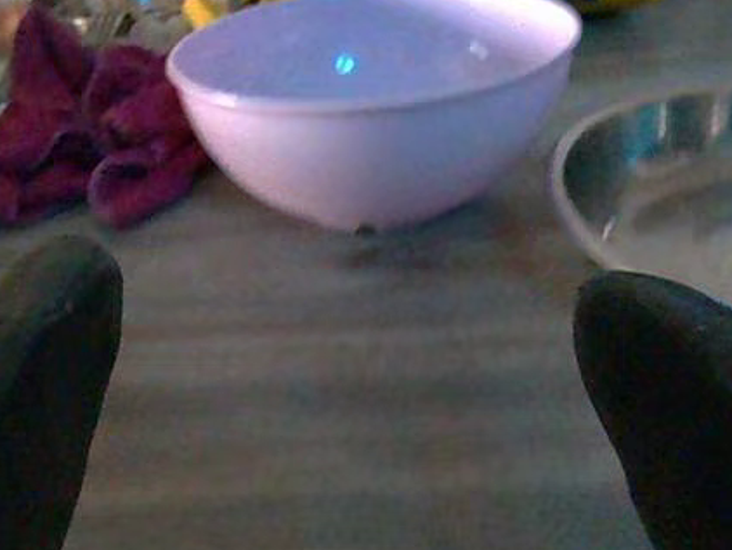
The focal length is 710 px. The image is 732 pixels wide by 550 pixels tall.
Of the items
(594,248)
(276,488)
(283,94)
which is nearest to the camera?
(276,488)

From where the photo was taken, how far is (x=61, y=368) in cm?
7.5

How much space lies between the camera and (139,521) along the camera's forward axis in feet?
0.540

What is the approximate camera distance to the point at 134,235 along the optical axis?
268mm

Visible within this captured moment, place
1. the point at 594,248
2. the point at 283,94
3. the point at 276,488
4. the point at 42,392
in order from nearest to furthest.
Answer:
the point at 42,392
the point at 276,488
the point at 594,248
the point at 283,94

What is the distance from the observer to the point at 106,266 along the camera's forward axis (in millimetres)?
91

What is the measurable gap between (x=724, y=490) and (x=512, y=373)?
0.404 feet

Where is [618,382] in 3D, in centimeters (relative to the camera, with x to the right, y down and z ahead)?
(3.2, 1.4, 9.4)

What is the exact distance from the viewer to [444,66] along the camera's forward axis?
10.75 inches

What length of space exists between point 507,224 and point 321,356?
0.285ft

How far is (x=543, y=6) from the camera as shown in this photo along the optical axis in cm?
24.7

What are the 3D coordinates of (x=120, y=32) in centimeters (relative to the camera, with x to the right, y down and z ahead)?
(-16.4, -16.3, 45.1)

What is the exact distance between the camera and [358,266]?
0.239m

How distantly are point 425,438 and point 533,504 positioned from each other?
3.0cm

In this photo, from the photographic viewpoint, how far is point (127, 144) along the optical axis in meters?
0.276

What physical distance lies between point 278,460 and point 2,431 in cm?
12.0

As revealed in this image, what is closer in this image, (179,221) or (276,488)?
(276,488)

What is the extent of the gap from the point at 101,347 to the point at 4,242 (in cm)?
21.3

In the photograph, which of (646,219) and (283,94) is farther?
(283,94)

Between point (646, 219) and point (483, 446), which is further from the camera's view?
point (646, 219)

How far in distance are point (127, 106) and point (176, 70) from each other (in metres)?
0.060

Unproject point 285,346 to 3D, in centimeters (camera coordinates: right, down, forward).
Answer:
(-2.4, 2.1, 21.1)

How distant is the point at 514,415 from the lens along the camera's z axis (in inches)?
7.24
